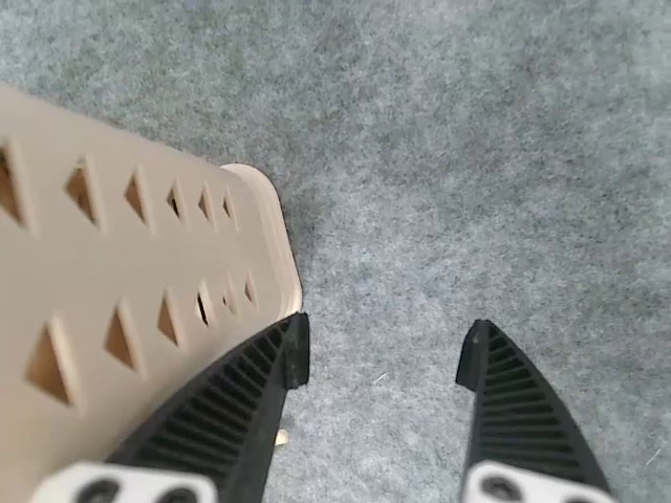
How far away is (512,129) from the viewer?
0.574 feet

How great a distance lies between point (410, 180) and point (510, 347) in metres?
0.085

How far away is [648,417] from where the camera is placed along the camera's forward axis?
0.563 ft

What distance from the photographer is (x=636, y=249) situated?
0.556 feet

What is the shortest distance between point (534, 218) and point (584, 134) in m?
0.034

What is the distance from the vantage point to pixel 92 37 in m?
0.203

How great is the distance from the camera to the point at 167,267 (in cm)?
10.3

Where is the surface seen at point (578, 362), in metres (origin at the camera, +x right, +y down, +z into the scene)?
(0.086, 0.041, 0.175)

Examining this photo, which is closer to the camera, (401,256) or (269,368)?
(269,368)

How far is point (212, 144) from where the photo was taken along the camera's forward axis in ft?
0.645

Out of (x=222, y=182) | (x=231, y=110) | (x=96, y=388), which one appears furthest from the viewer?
(x=231, y=110)

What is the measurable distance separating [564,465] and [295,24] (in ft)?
0.576

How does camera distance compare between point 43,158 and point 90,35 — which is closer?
point 43,158

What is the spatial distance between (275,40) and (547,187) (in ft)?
0.393

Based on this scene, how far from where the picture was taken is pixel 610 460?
17.5 centimetres

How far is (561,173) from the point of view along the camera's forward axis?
17.3 cm

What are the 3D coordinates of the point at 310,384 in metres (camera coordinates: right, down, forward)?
(-0.015, 0.054, 0.194)

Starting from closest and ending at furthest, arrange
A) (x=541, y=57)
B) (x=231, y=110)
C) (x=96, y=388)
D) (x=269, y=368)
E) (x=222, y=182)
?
(x=96, y=388)
(x=269, y=368)
(x=222, y=182)
(x=541, y=57)
(x=231, y=110)

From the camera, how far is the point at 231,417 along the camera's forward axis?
0.298ft

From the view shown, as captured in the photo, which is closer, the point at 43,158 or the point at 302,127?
the point at 43,158

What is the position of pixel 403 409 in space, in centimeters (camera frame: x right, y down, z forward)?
(2.3, 6.2, 18.8)

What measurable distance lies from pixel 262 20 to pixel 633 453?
21.7 centimetres
